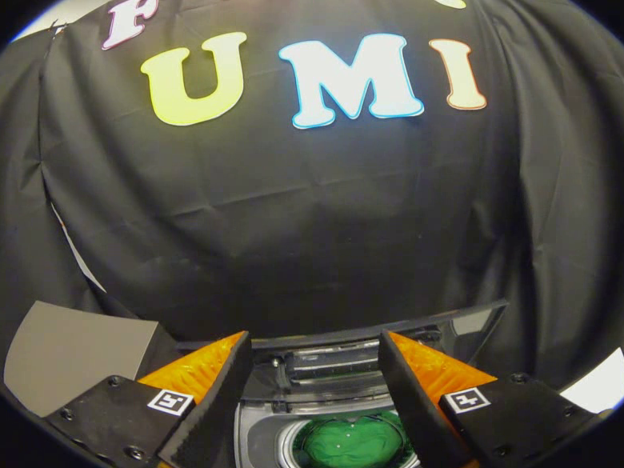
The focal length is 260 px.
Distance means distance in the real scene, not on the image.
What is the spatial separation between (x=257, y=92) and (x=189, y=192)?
1.244 feet

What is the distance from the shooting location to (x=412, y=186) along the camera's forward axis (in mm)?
728

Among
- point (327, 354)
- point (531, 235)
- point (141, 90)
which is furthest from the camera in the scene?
point (531, 235)

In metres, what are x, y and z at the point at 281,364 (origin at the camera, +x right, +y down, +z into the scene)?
(-0.034, 0.159, 0.245)

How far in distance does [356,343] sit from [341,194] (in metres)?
0.56

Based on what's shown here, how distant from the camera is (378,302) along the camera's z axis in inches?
37.10

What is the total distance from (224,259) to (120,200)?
41.5cm

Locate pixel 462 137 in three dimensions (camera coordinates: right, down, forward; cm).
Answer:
(46.9, -35.1, 67.3)

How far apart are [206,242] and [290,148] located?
41.4 cm

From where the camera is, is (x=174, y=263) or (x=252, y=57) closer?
(x=252, y=57)

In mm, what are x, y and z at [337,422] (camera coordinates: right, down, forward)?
(41, 386, 347)

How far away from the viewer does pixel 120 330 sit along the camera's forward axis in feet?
0.81

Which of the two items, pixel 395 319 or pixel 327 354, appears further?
pixel 395 319

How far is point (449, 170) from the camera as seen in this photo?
2.369 feet

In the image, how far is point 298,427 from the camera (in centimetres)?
34.3

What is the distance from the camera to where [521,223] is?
0.67 m

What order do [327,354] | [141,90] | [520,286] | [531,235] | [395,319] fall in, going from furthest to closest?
[395,319] > [520,286] > [531,235] > [141,90] > [327,354]

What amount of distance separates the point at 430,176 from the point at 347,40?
0.52 metres

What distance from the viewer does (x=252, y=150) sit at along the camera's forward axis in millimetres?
673

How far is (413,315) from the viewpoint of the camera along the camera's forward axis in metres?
1.02

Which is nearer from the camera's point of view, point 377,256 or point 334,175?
point 334,175

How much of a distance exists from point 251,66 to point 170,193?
0.48m

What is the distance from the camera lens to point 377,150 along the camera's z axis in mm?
672
